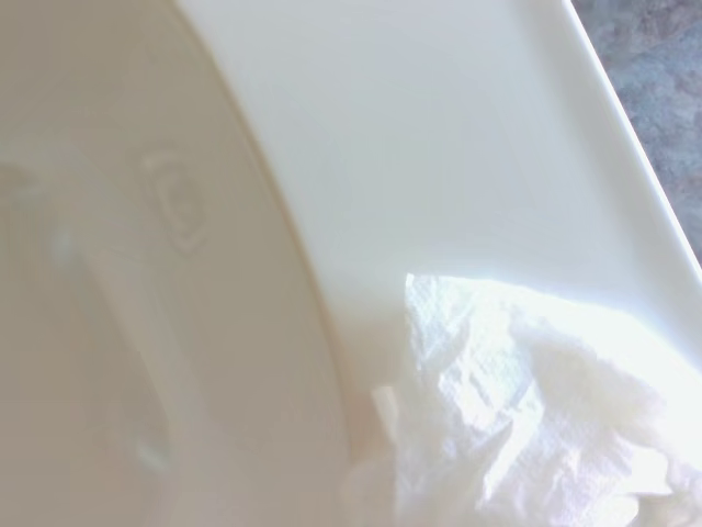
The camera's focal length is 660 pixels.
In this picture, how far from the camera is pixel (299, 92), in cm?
Estimated at 21.5 centimetres.
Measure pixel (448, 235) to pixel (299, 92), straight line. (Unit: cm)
I'd say 6.7 centimetres.
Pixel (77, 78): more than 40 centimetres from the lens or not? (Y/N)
N
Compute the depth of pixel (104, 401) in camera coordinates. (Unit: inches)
I'd say 8.5 inches.
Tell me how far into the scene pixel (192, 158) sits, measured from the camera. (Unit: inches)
Approximately 8.5 inches.
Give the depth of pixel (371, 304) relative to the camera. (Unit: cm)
Roughly 21.6 centimetres from the viewpoint.
